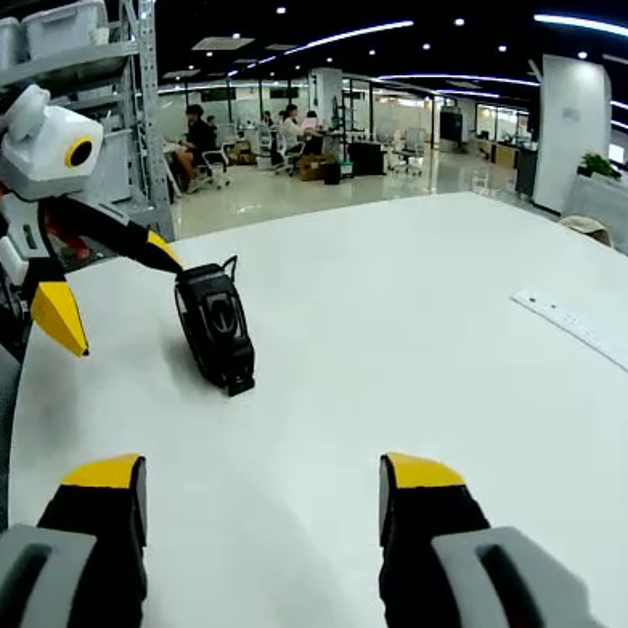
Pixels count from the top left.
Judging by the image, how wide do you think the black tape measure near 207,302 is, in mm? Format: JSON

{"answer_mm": 50}

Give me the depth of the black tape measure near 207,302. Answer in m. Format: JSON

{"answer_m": 0.259}

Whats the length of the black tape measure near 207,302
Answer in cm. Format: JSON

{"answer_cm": 10.1}

